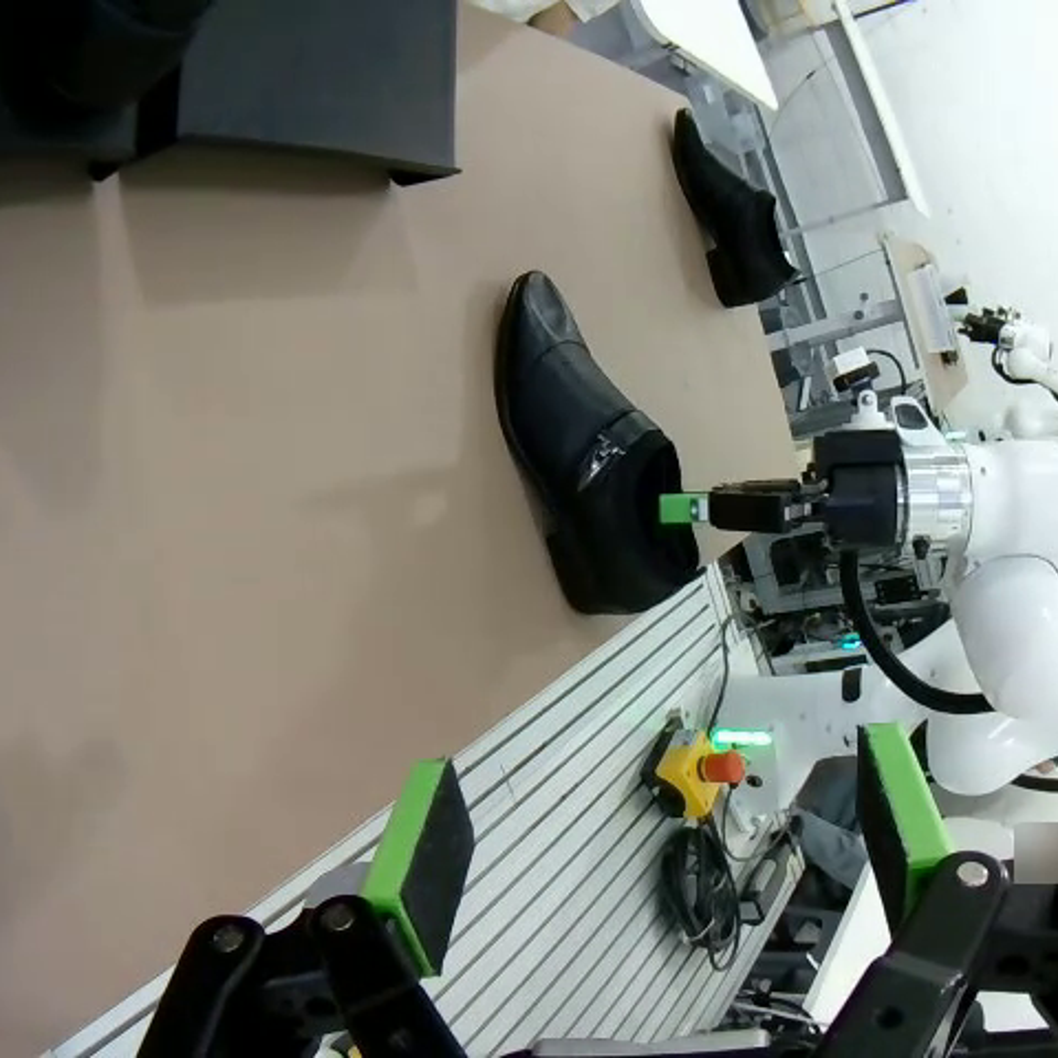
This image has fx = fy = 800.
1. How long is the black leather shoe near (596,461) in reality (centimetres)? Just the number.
27.1
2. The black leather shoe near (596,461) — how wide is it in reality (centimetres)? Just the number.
10.0
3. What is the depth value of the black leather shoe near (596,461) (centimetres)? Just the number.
56.3
